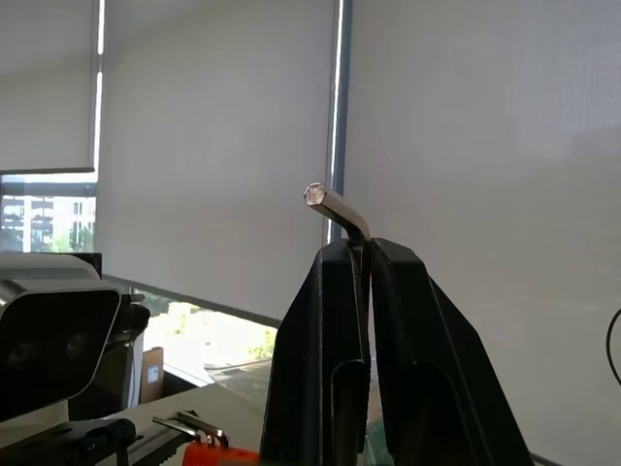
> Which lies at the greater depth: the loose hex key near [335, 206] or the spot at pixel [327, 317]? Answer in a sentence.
Between the spot at pixel [327, 317] and the loose hex key near [335, 206], the one that lies farther from the camera is the loose hex key near [335, 206].
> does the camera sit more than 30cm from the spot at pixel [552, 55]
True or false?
true
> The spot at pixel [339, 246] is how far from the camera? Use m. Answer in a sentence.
From where the picture was taken, the spot at pixel [339, 246] is about 0.090m away.
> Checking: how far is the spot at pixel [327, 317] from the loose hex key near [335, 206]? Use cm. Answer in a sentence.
The estimated distance from the loose hex key near [335, 206] to the spot at pixel [327, 317] is 3.0cm.
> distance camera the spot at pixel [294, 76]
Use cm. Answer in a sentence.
In camera coordinates, the spot at pixel [294, 76] has a depth of 88.4cm.
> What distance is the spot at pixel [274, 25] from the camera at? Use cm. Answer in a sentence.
The distance from the camera to the spot at pixel [274, 25] is 91.4cm.
